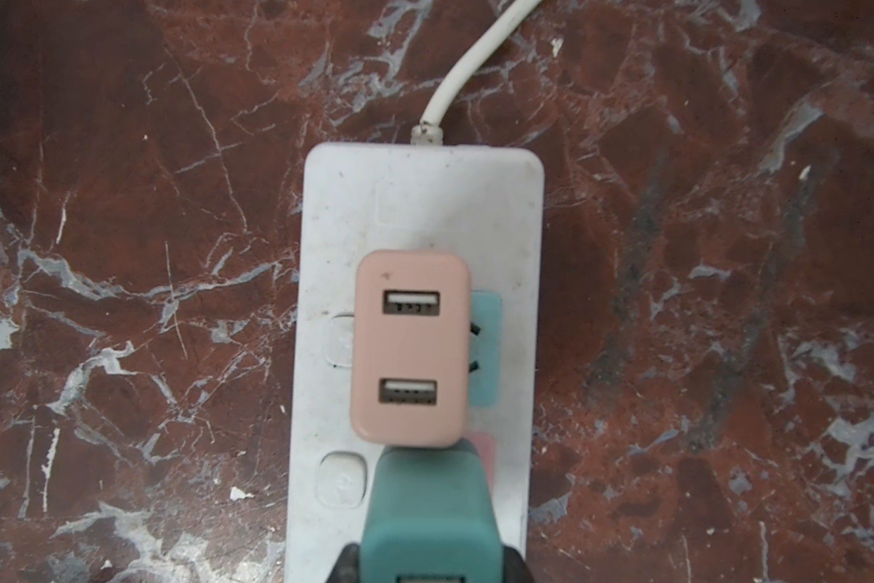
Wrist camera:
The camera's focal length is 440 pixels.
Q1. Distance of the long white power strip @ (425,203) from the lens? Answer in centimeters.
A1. 14 cm

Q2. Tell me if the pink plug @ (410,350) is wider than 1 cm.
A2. yes

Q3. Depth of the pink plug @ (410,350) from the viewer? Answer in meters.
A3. 0.10 m

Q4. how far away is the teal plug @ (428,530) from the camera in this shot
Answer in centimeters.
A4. 8 cm

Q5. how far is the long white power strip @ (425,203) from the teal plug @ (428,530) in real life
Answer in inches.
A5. 4 in

